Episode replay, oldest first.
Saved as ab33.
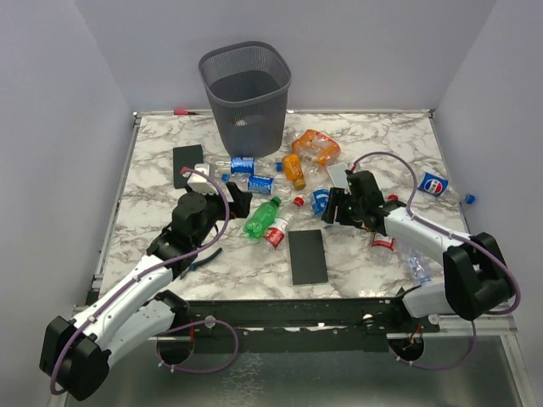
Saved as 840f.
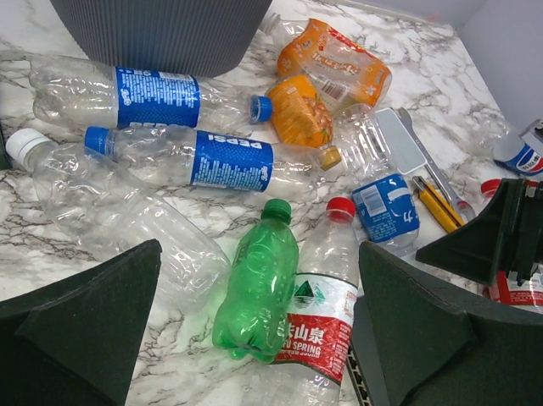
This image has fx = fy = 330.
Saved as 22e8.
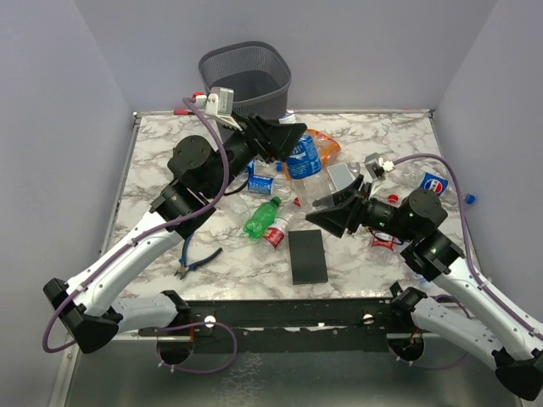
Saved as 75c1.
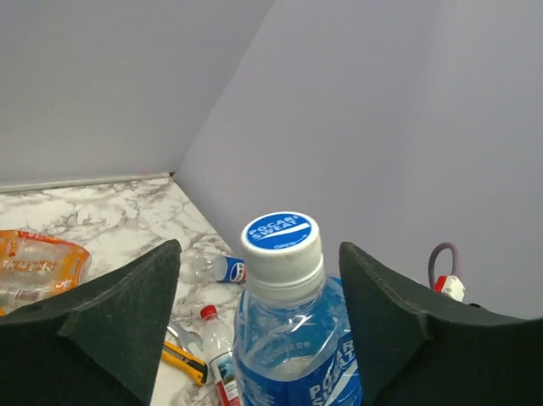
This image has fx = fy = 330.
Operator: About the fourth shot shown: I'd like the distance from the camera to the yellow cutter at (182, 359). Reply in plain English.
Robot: It's roughly 57cm from the lens.
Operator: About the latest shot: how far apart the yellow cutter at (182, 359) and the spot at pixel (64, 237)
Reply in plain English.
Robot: I'd say 32cm.
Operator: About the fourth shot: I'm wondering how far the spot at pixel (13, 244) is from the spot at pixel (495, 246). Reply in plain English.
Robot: Estimated: 83cm.
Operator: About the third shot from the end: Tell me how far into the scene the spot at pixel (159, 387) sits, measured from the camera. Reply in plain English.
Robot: It's about 27cm away.
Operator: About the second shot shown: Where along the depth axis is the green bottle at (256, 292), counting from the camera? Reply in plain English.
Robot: Approximately 27cm.
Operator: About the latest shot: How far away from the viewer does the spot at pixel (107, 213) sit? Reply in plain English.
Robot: I'd say 73cm.
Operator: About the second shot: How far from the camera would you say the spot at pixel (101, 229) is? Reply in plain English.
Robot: That's 29cm.
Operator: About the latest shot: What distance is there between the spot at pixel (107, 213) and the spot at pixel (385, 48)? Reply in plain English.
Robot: My estimate is 68cm.
